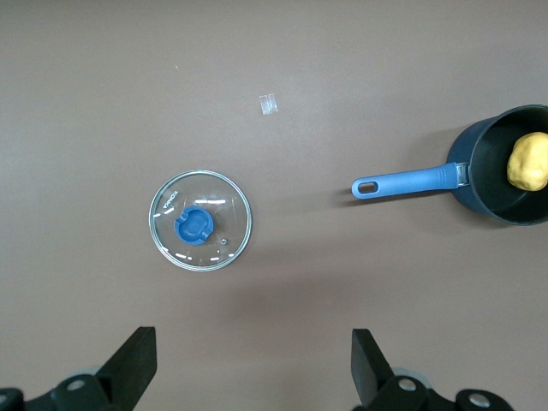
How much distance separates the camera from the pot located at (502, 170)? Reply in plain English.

54cm, roughly.

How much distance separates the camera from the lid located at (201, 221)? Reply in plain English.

52cm, roughly.

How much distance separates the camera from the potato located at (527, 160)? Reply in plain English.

49cm, roughly.

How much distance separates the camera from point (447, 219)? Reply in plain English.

56cm, roughly.

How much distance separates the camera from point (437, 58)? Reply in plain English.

53cm, roughly.

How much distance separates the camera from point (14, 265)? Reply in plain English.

57cm, roughly.

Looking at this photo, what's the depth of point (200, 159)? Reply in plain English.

It's 55cm away.

